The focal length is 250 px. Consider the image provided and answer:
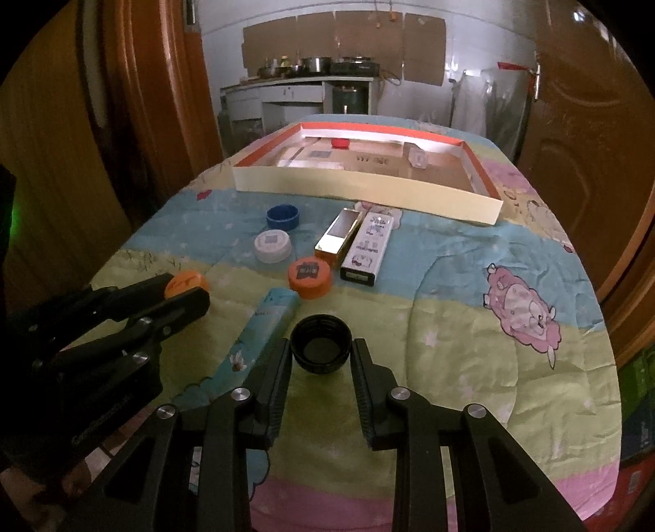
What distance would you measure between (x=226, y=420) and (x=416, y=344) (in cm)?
11.3

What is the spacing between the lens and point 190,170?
12.60 inches

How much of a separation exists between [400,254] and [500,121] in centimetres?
173.9

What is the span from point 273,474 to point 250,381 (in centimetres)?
5.8

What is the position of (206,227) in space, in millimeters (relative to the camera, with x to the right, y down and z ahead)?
(-117, -53, 231)

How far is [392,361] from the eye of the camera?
5.24 inches

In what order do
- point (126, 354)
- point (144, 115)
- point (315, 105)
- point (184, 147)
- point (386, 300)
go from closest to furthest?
point (126, 354) → point (386, 300) → point (144, 115) → point (184, 147) → point (315, 105)

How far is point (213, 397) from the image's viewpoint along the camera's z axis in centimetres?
12.1

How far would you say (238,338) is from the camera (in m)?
0.138

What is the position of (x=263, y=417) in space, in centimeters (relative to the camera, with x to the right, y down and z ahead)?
(-1.9, 4.3, 6.9)

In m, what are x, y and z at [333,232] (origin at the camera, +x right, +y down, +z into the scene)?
(0.008, -0.036, 0.190)

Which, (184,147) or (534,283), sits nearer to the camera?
(534,283)

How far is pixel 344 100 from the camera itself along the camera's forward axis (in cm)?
145.5

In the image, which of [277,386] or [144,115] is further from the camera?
[144,115]

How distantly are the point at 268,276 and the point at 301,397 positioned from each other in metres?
0.093

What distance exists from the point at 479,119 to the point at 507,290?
143.5 cm

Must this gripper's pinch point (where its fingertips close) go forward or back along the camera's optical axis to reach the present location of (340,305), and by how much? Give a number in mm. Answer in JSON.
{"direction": "forward", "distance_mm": 33}

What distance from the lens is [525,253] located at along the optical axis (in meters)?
0.189

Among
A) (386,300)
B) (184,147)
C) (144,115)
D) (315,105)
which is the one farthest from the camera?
(315,105)

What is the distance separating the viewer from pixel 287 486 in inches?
3.52

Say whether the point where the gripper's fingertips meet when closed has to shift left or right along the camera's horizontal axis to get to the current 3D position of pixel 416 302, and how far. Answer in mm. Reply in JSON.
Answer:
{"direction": "right", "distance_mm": 61}

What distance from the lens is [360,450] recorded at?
10.1 centimetres

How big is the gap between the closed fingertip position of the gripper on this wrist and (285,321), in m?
0.033

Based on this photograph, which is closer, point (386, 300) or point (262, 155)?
point (386, 300)

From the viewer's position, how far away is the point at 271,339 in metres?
0.138

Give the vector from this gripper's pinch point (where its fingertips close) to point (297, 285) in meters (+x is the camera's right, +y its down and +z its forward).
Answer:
(-0.018, -0.033, 0.034)

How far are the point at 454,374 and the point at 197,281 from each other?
0.162 m
